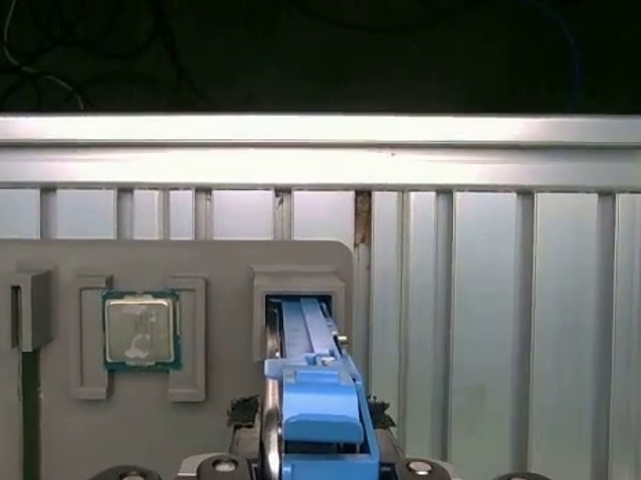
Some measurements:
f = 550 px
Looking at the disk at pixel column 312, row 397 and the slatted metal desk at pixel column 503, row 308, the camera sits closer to the disk.
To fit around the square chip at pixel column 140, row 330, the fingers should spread three centimetres.
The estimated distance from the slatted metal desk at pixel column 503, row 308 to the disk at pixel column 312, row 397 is eighteen centimetres.
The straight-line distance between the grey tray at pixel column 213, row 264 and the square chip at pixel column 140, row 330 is five centimetres.
